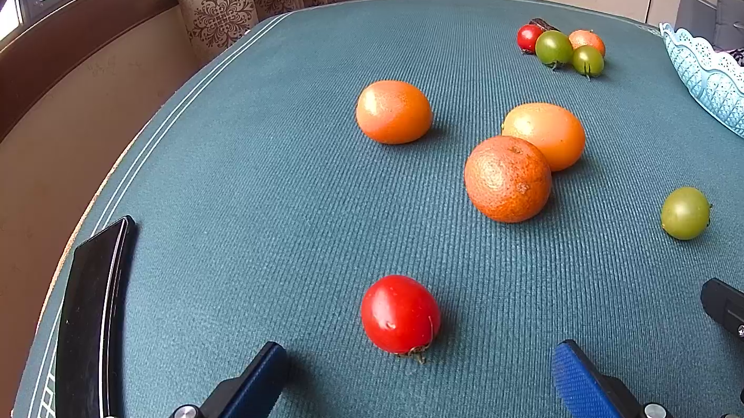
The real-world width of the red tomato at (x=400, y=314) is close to 2.8 cm.
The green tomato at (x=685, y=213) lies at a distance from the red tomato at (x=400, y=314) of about 14.7 cm.
